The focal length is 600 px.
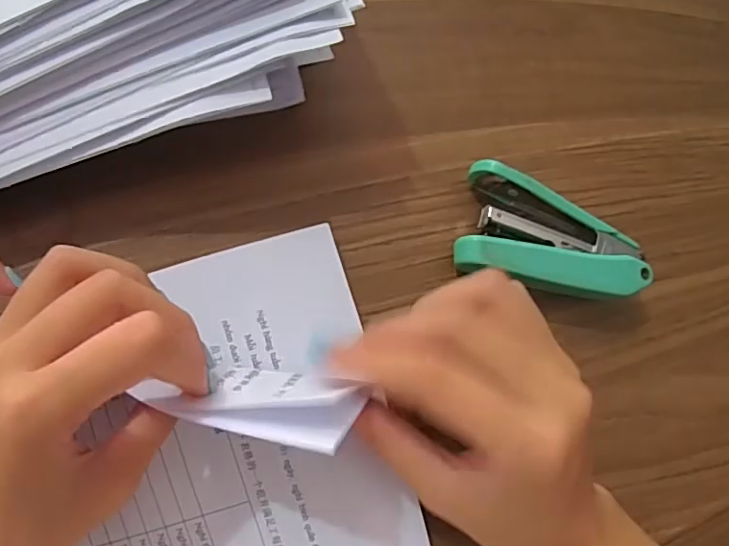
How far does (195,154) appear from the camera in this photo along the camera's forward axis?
232 mm

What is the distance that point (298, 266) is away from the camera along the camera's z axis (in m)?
0.23

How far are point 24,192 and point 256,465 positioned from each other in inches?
5.65

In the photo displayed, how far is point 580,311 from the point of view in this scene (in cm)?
25.9

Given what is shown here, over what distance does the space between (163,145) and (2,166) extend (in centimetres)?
6.8

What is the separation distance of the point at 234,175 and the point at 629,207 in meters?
0.19

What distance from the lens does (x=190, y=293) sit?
0.690ft

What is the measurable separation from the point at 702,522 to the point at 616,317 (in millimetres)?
121

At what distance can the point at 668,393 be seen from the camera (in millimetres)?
262

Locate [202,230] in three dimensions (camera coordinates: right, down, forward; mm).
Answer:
(-63, -18, 226)

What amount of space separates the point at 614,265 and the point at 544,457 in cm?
11.4

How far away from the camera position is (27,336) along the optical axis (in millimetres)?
145

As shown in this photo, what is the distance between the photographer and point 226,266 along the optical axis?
216 millimetres

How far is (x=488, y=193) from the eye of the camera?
255 mm

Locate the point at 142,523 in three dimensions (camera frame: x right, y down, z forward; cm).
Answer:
(-8.0, 9.0, 19.0)

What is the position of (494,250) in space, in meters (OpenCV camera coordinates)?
(0.051, -0.010, 0.231)

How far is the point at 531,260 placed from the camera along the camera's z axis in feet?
0.77
